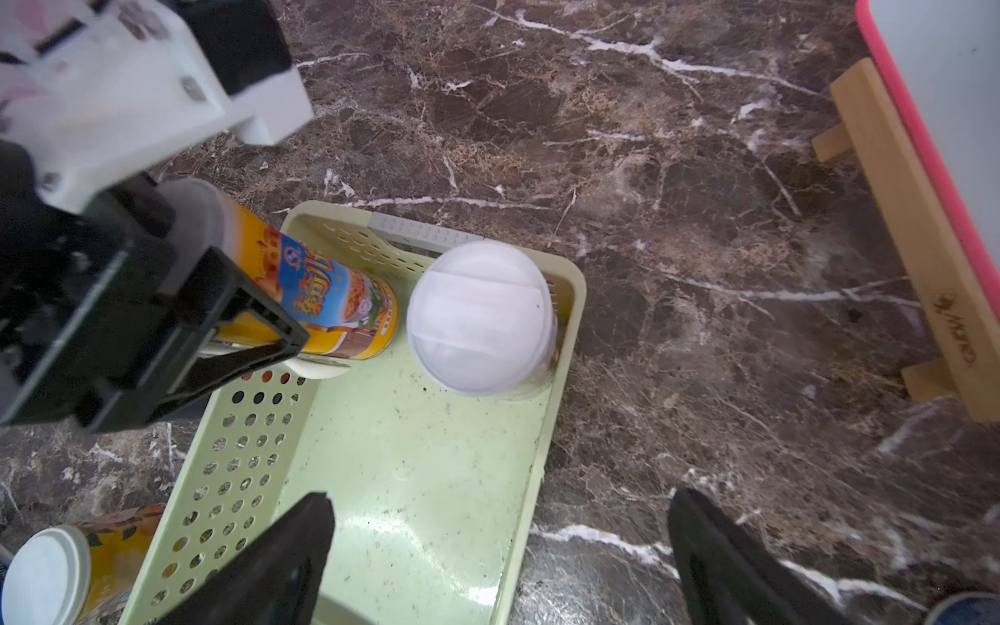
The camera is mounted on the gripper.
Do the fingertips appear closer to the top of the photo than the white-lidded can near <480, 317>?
No.

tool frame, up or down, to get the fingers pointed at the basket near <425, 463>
Go down.

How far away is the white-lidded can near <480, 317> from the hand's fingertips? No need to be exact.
Close to 0.08 m.

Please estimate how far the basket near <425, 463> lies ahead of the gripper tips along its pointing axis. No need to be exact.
Around 0.13 m to go.

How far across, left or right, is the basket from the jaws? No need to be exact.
Should be 0.06 m to the left.

